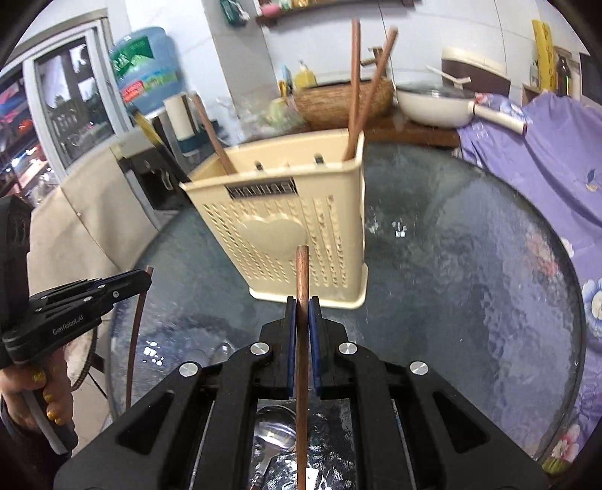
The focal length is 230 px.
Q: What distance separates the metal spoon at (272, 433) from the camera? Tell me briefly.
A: About 0.134 m from the camera.
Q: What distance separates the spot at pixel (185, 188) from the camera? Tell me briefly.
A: About 0.169 m from the camera.
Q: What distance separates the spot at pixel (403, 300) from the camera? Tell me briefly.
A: About 0.222 m from the camera.
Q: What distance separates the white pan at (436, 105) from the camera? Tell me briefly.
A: About 0.500 m from the camera.
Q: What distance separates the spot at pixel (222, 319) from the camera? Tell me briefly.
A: About 0.257 m from the camera.
